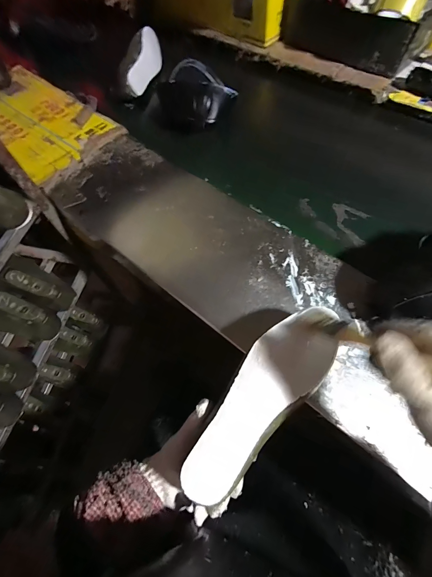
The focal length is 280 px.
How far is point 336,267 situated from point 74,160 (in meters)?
0.55

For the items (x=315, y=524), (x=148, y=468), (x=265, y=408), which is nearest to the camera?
(x=265, y=408)

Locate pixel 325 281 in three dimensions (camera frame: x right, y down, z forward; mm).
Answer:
(170, -10, 434)

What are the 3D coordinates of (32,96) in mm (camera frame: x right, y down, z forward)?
(-450, -469, 684)

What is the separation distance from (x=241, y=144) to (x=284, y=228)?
398mm

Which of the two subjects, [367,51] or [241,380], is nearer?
[241,380]

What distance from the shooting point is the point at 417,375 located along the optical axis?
0.20m

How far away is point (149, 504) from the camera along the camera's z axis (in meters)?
0.31

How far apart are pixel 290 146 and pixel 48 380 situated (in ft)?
2.95

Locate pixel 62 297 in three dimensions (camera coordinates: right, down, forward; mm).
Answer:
(-330, 18, 599)

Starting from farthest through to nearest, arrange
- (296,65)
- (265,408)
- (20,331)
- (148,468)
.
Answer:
(296,65) > (20,331) > (148,468) > (265,408)

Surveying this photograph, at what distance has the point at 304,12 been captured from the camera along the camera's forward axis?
2.239ft

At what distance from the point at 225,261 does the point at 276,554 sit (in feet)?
1.20

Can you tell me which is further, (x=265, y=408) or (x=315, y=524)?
(x=315, y=524)

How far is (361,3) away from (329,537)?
1005 mm

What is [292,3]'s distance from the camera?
693 millimetres

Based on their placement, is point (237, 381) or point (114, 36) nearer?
point (237, 381)

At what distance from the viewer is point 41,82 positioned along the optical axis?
713 millimetres

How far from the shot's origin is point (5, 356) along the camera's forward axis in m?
0.52

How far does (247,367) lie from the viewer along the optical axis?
311 mm

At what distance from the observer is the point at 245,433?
11.57 inches

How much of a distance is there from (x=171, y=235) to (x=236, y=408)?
29.4 centimetres

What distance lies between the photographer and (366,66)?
0.66 meters
